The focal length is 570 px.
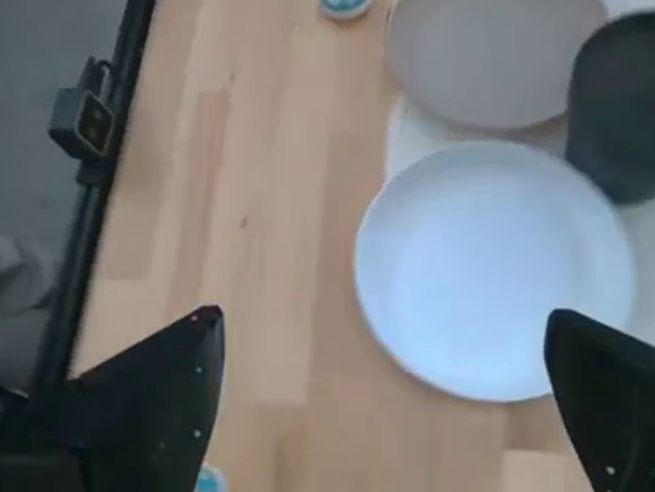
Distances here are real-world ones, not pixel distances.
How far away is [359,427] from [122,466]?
1.158 feet

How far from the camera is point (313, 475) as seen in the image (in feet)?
1.302

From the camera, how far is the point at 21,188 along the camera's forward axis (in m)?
1.475

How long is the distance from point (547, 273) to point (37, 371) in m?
0.401

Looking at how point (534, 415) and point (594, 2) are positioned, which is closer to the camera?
point (534, 415)

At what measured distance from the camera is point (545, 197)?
0.435 meters

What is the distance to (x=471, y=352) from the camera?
0.396 metres

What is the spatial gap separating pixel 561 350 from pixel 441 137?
0.393 meters

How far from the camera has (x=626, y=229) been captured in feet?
1.397

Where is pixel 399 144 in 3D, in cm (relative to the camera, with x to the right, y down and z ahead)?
(6.1, -8.5, 47.7)

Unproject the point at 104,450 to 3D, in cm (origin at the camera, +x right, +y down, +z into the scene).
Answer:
(-2.6, 2.4, 6.5)

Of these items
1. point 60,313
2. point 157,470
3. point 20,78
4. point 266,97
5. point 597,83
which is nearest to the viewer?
point 157,470

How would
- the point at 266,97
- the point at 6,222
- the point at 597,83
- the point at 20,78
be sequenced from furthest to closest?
the point at 20,78 → the point at 6,222 → the point at 266,97 → the point at 597,83

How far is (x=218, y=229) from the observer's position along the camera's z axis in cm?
47.3

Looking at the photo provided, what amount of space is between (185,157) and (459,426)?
0.317 meters

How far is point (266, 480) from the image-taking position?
1.311ft

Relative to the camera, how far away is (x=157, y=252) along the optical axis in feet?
1.553

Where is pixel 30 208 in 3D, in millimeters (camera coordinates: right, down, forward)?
(-753, -96, 1449)

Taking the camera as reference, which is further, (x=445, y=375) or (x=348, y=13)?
(x=348, y=13)

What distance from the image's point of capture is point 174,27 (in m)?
0.555

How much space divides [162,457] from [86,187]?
18.31 inches

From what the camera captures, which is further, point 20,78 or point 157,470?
point 20,78

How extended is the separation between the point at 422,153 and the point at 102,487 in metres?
0.431
